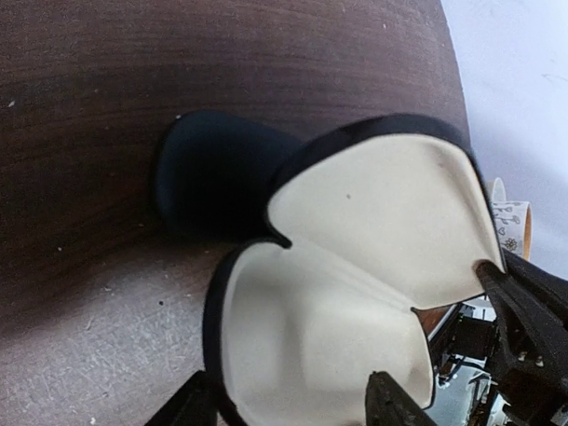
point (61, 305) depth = 5 in
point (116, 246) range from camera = 5 in
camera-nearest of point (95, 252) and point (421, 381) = point (95, 252)
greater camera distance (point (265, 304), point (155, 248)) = point (155, 248)
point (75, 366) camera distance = 5 in
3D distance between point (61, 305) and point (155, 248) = 2 in
